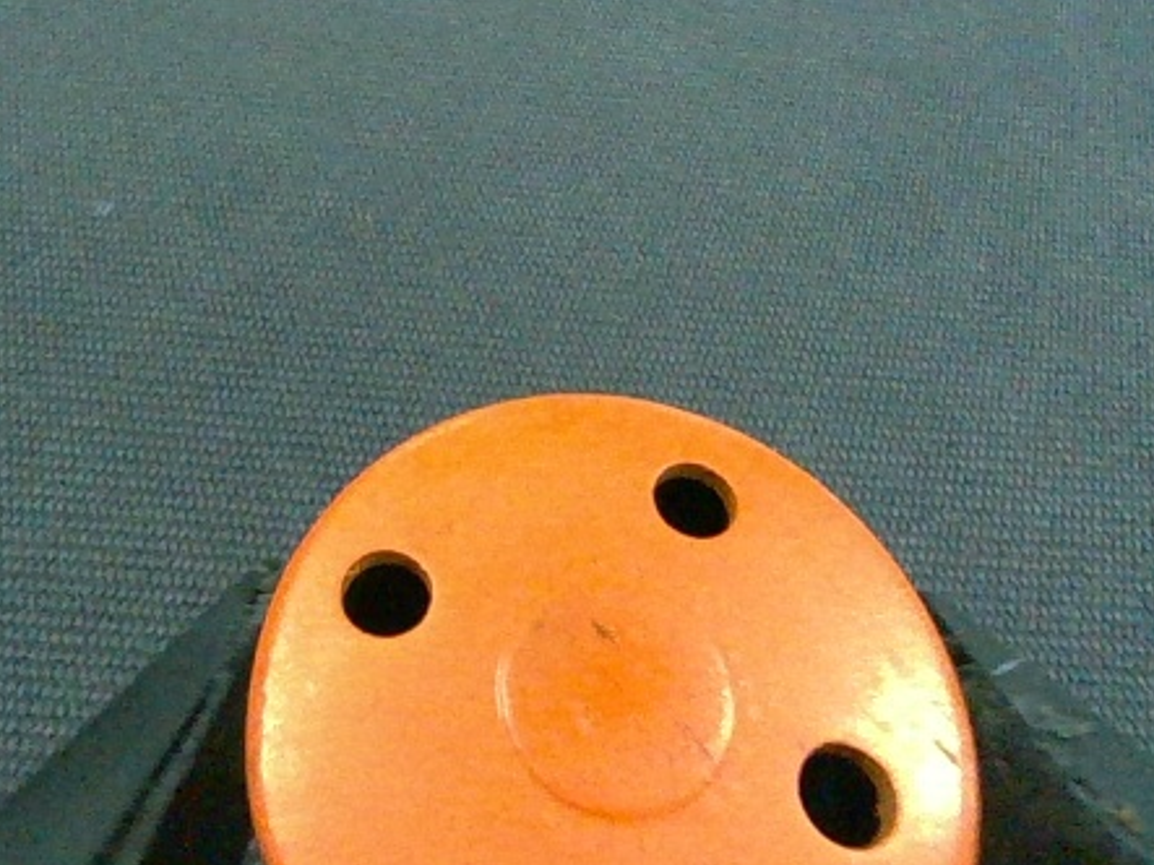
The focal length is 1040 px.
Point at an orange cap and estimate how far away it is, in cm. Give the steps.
Position in the image: (616, 691)
Edge pixels: (253, 676), (954, 676)
Apparent span = 954 − 253 = 701 px
Real span ≈ 5.0 cm
Distance from the camera = focal length × real span / apparent span = 1040 × 5.0 / 701 = 7.4 cm
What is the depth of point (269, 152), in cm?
19.0
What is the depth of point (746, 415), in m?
0.161
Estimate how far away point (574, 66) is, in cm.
21.4
